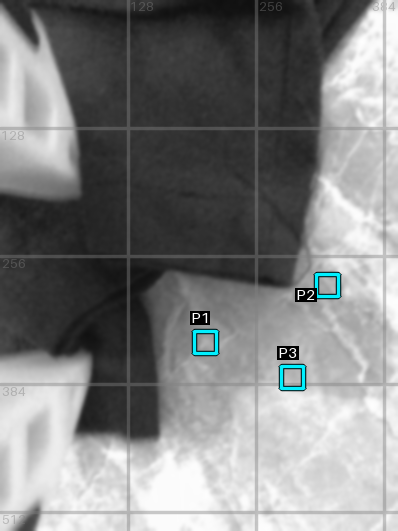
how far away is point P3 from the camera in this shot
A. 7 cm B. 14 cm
A. 7 cm
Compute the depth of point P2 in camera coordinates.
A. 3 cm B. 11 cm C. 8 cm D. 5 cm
C. 8 cm
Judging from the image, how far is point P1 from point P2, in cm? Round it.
3 cm
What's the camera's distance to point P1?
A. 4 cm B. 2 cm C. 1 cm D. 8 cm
D. 8 cm
